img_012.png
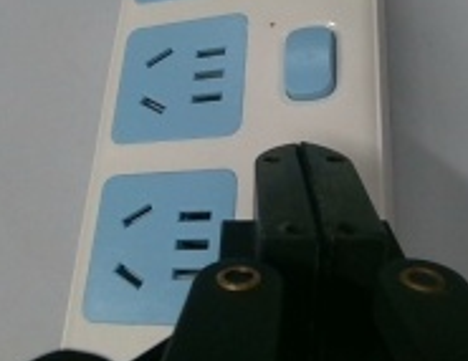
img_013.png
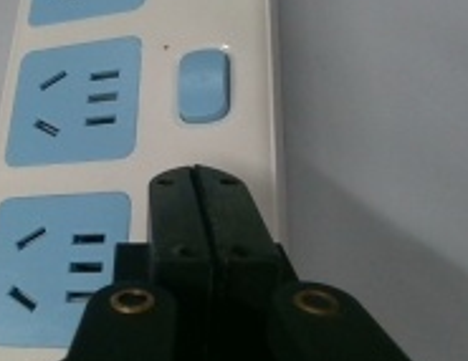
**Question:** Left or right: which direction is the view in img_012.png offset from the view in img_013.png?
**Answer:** Left.

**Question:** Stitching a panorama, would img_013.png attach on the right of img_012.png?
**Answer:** Yes.

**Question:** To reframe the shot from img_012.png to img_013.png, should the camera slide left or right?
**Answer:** Right.

